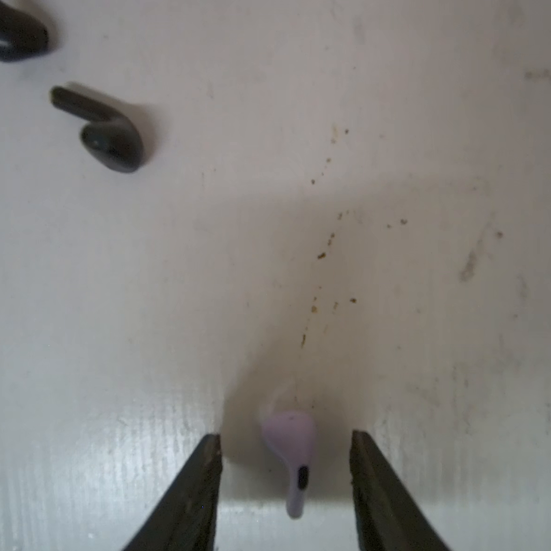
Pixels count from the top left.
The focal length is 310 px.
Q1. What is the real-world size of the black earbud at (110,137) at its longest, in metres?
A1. approx. 0.032 m

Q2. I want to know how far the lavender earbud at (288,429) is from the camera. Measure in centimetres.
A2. approx. 9.8 cm

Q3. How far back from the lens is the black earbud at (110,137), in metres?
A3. approx. 0.081 m

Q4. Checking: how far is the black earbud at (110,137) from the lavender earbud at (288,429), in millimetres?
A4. approx. 92 mm

